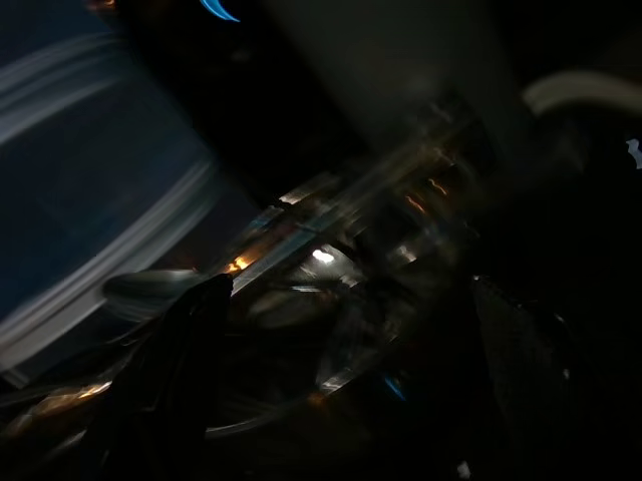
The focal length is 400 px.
> If I'm looking through this camera, how far away is the point at (494, 296) (millimeters)? Digits only.
96
> How far would I have to move to get from the point at (494, 296) to the point at (499, 385) in a straight line (millimeters)? Digits only.
21
> Find the distance between the point at (523, 324) and the camera. Measure in millimeters. Digits only.
83
> What's the distance to the point at (523, 305) from the camera position (millimeters)? Digits only.
85
> What's the distance from my viewpoint to the point at (499, 385) (millimeters)? Digits only.
93
> How far is the point at (523, 305) located from the point at (523, 324) (millimeters)? Digits only.
4
